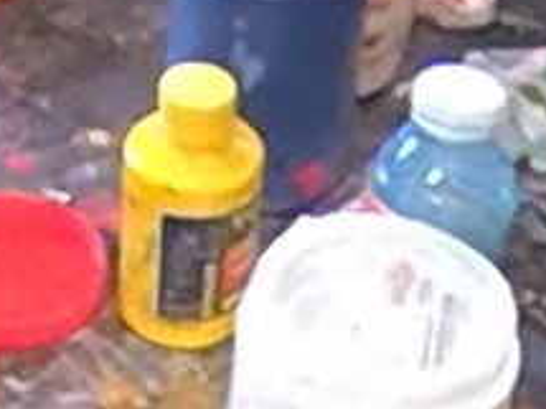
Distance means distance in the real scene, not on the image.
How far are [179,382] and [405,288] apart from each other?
161 millimetres

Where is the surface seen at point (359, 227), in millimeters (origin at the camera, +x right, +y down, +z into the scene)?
(31, 8, 609)

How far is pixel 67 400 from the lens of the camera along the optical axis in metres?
0.740

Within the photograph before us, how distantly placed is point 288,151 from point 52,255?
129mm

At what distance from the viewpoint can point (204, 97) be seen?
2.353 ft

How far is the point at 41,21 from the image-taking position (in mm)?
1000

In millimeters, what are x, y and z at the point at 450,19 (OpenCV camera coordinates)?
(107, -113, 1033)

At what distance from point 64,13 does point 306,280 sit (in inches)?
17.73

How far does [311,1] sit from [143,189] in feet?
0.454

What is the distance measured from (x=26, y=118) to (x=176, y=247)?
20.9 cm

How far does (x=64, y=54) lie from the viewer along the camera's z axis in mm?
968

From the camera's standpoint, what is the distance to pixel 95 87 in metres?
0.941

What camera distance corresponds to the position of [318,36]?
0.817 m

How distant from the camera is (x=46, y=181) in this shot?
2.892 feet

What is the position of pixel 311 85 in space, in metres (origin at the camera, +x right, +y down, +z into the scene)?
(0.019, -0.059, 0.827)

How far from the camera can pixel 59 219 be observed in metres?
0.824

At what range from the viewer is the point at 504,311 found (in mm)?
601

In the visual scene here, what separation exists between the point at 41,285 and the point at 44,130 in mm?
147
